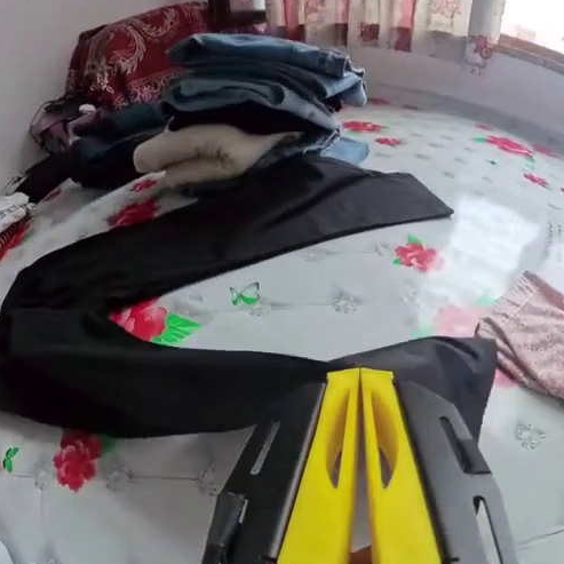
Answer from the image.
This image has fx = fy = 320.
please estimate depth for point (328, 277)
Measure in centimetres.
47 cm
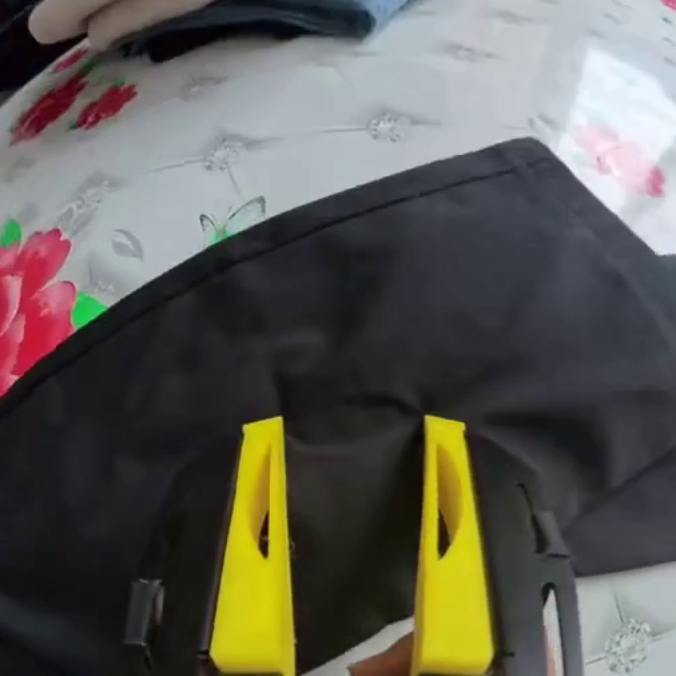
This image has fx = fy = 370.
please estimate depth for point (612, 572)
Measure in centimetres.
13 cm
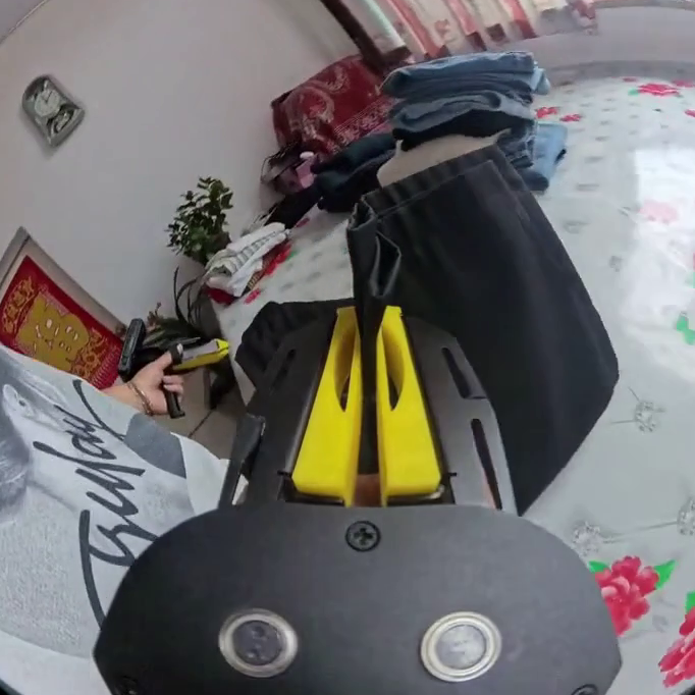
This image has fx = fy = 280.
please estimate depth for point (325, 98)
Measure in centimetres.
114 cm
